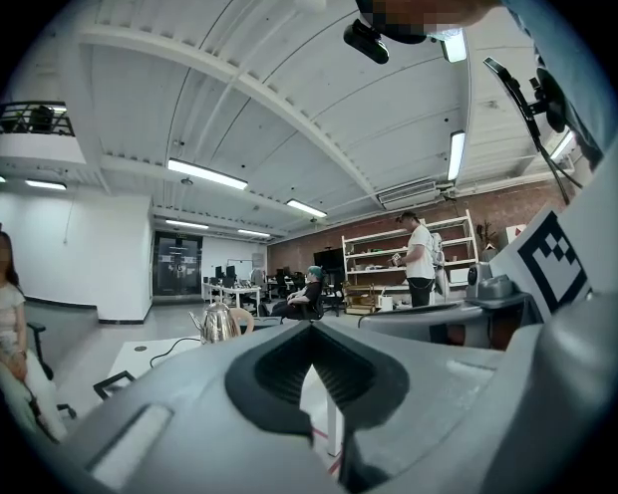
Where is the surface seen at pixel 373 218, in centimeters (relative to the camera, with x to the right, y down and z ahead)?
(185.0, -82.1, 411.1)

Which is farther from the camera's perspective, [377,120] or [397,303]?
[397,303]

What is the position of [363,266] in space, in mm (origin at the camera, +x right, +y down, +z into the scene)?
(1400, 502, 3743)

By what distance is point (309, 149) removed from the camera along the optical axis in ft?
6.762

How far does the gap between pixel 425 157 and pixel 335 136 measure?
5.650 ft

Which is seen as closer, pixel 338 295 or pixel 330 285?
pixel 338 295

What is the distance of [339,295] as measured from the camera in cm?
355.7

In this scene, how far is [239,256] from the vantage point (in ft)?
16.893

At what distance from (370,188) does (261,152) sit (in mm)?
2278

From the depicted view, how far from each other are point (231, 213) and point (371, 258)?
13.883 ft

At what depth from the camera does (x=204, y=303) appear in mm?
4259

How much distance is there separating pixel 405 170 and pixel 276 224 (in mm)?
4266

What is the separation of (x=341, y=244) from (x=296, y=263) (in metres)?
1.927

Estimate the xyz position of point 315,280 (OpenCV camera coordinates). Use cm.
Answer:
(10.4, 53.6, 237.5)

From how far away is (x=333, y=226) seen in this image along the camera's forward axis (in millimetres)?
4919

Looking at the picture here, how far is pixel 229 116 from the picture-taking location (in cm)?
132.7

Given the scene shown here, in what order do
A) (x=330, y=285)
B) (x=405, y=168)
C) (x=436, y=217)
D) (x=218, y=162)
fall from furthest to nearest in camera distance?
(x=330, y=285) → (x=436, y=217) → (x=405, y=168) → (x=218, y=162)

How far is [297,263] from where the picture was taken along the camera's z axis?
18.529 feet

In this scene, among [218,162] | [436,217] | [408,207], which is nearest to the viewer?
[218,162]

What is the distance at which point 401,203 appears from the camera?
10.901 feet

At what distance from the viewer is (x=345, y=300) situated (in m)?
3.717

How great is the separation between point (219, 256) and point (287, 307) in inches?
147.60

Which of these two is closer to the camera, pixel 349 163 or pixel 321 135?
pixel 321 135
